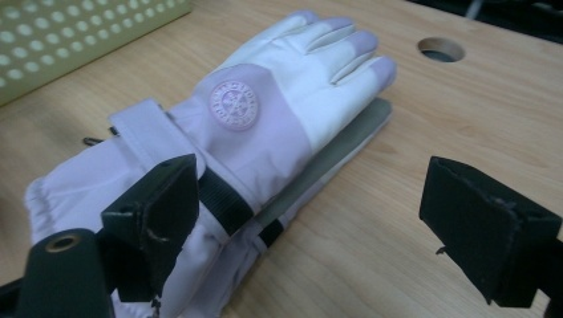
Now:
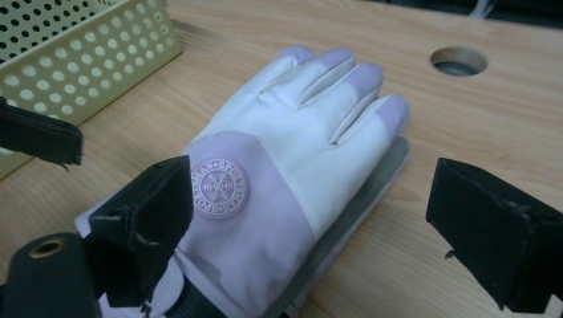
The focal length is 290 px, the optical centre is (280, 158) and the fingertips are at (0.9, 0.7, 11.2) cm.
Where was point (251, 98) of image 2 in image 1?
[265, 43]
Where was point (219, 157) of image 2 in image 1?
[238, 80]
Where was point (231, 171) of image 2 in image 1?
[247, 93]
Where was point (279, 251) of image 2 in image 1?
[282, 158]
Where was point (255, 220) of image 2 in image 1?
[264, 134]
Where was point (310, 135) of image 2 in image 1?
[314, 75]
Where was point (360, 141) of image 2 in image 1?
[355, 84]
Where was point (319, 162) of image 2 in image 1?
[320, 96]
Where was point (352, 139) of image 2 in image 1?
[349, 83]
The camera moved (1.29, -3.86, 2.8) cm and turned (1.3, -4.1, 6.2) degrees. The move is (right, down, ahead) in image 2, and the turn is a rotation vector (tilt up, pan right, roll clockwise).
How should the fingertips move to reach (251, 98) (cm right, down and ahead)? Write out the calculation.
In image 1: (265, 43)
Lens distortion: small
Corrected for the turn = (265, 43) rotated by (-1.3, 4.1, -6.2) degrees = (274, 52)
Shift in y = 52 - 98 = -46 px
Pixels from centre = 52 - 158 = -106 px
Depth = (focal length * move down - pixels from centre * move ahead) / shift = (290 * (-3.86) - (-106) * 2.8) / (-46) = (-1119.4 - (-296.8)) / (-46) = -822.6 / (-46) = 17.9 cm
Right of the camera = (x - centre x) * depth / focal length = (251 - 280) * 17.9 / 290 = -1.8 cm
Down from the camera = (y - centre y) * depth / focal length = (98 - 158) * 17.9 / 290 = -3.7 cm
From the fingertips = (right, down, depth) - fingertips = (-1.8, -3.7, 17.9) - (0.9, 0.7, 11.2) = (-2.7, -4.4, 6.7) cm
Between the fingers? no
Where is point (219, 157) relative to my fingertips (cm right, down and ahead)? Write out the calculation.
In image 1: (238, 80)
Lens distortion: small
Corrected for the turn = (238, 80) rotated by (-1.3, 4.1, -6.2) degrees = (251, 91)
Shift in y = 91 - 157 = -66 px
Pixels from centre = 91 - 158 = -67 px
Depth = (focal length * move down - pixels from centre * move ahead) / shift = (290 * (-3.86) - (-67) * 2.8) / (-66) = (-1119.4 - (-187.6)) / (-66) = -931.8 / (-66) = 14.1 cm
Right of the camera = (x - centre x) * depth / focal length = (219 - 280) * 14.1 / 290 = -3.0 cm
Down from the camera = (y - centre y) * depth / focal length = (157 - 158) * 14.1 / 290 = 0.0 cm
From the fingertips = (right, down, depth) - fingertips = (-3.0, 0.0, 14.1) - (0.9, 0.7, 11.2) = (-3.9, -0.7, 2.9) cm
Between the fingers? no
